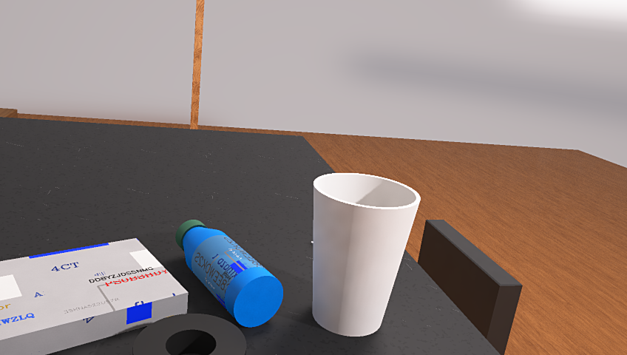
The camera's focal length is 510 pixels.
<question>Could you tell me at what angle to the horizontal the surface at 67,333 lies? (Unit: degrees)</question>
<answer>90</answer>
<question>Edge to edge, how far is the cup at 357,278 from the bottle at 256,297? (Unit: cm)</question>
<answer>2.5</answer>
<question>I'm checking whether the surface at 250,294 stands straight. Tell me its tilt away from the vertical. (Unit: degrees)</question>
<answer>0</answer>
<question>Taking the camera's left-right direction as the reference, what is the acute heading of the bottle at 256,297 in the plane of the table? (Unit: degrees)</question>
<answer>54</answer>
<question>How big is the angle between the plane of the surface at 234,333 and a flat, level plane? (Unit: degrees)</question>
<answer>0</answer>
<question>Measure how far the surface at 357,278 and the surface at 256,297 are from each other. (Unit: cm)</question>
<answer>7.7</answer>
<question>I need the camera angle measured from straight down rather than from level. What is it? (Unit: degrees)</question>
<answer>73</answer>
